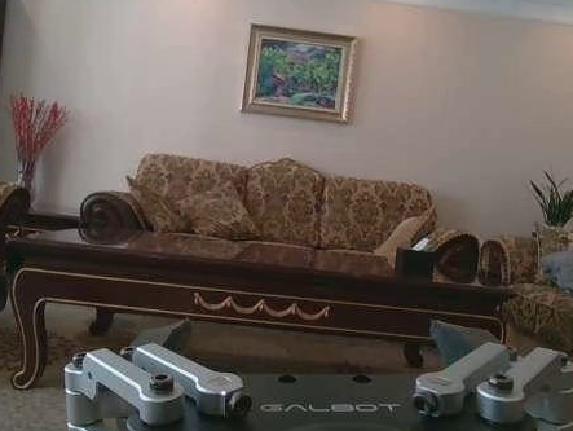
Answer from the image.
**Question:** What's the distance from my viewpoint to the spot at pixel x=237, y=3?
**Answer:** about 374.9 centimeters

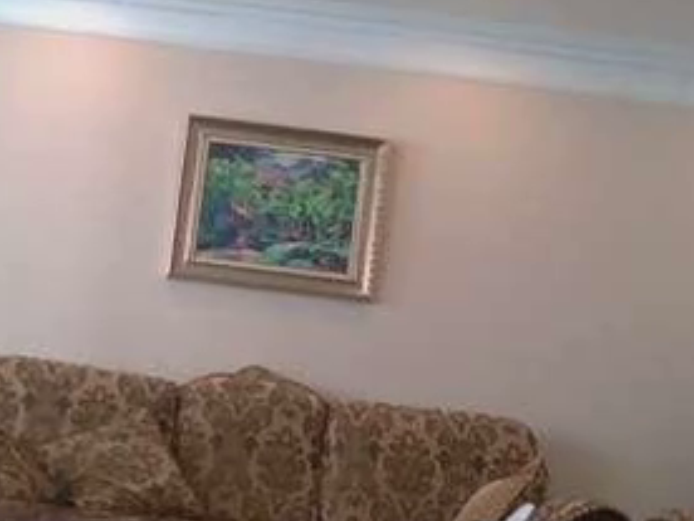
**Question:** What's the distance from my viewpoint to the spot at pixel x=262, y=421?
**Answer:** about 344.7 centimeters

